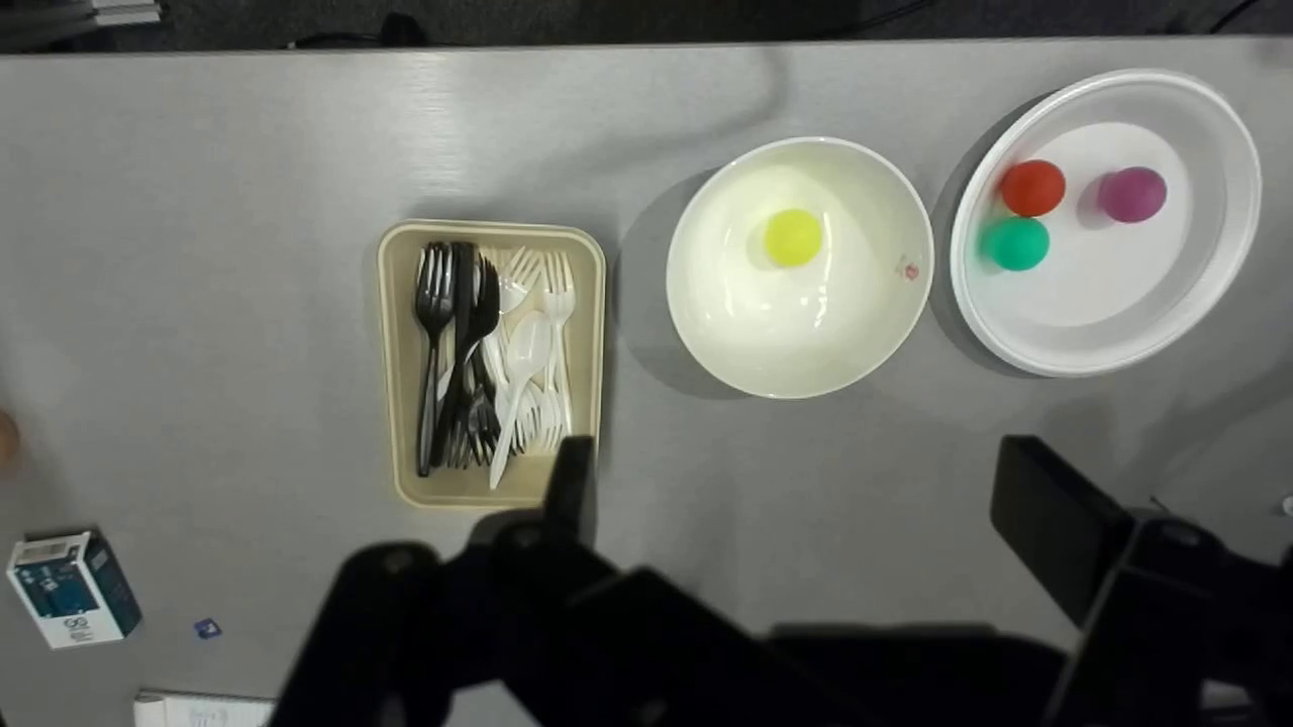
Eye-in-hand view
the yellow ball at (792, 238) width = 4 cm.
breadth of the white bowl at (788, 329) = 18 cm.
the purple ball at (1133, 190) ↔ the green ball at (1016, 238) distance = 9 cm.
